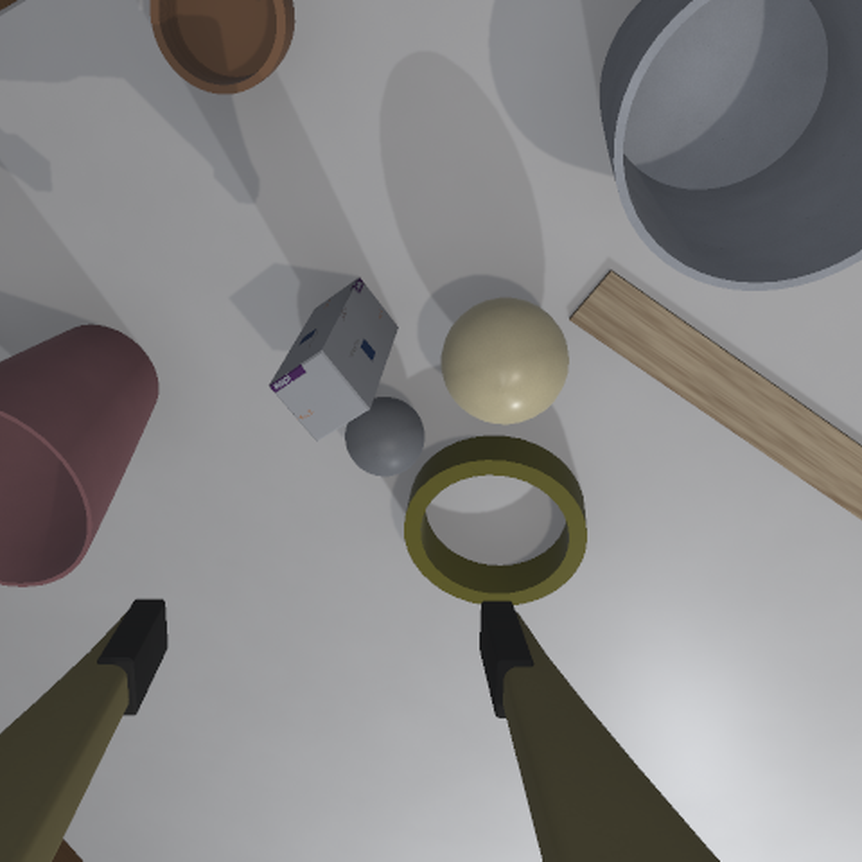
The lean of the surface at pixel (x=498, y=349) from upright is 54°.
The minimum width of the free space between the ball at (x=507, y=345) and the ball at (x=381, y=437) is 0.026 m.
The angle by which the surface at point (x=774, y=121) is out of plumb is 90°.
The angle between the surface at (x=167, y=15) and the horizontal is 85°.
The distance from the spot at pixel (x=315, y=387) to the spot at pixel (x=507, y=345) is 0.082 m.
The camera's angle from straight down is 31°.
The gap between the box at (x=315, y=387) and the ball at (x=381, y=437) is 0.019 m.
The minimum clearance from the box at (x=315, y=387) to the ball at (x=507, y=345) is 0.024 m.
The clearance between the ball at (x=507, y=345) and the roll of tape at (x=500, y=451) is 0.027 m.
